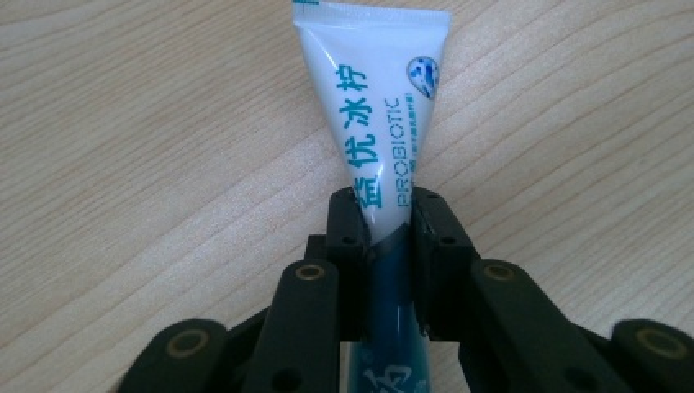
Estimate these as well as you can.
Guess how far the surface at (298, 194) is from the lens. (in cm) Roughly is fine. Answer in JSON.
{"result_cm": 12}
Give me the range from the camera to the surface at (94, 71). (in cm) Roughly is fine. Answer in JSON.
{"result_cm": 13}
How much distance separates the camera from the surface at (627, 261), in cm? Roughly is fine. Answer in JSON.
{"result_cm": 12}
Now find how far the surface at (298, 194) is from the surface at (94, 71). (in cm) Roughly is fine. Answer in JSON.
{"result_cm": 9}
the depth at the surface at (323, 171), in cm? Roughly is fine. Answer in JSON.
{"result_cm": 12}
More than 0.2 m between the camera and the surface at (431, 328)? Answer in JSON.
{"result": false}
